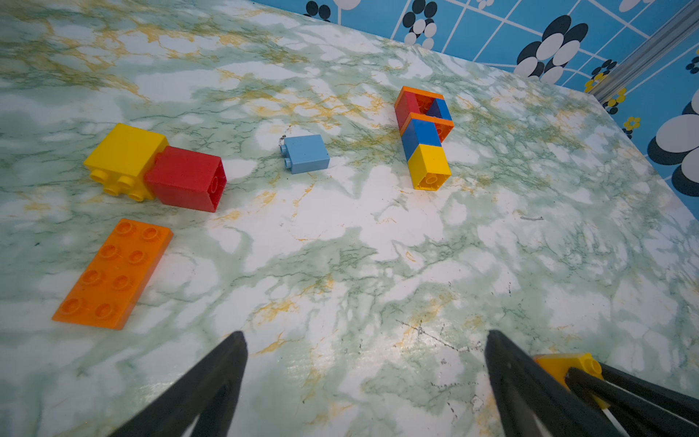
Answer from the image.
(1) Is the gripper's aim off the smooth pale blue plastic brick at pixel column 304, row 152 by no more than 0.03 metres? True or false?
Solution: False.
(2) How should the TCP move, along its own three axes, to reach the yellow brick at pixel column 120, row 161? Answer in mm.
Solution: In the end effector's own frame, reaching the yellow brick at pixel column 120, row 161 takes a move of 172 millimetres to the left, 35 millimetres up and 107 millimetres forward.
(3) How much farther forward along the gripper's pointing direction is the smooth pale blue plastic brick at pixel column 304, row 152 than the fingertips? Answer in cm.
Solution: Estimated 18.1 centimetres.
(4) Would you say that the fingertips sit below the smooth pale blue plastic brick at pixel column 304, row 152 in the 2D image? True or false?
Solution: True.
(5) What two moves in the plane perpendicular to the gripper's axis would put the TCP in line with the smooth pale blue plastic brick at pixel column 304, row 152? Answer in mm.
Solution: Shift 57 millimetres to the left and 21 millimetres up.
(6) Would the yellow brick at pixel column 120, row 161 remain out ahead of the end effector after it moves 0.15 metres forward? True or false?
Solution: False.
